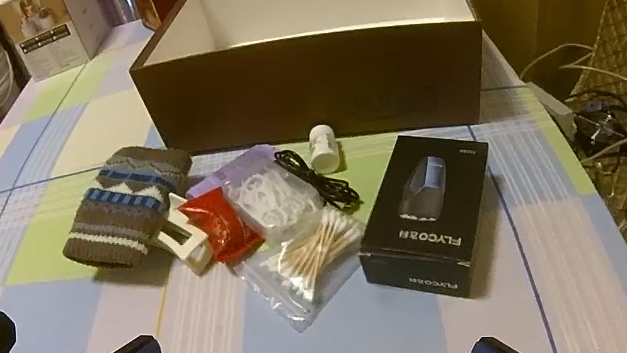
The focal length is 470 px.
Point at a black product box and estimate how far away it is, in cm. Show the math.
Position in the image: (424, 219)
Opposite edges: (373, 207), (478, 220)
Size in pixels = sqrt((478 - 373)**2 + (220 - 207)**2) = 106 px
Physical size ~ 7.7 cm
Distance from the camera = focal length * physical size / size in pixels = 470 * 7.7 / 106 = 34.1 cm
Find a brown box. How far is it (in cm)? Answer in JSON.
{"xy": [368, 40], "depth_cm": 38.8}
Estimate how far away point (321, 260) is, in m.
0.357
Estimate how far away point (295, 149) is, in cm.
48.3
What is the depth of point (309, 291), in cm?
34.6
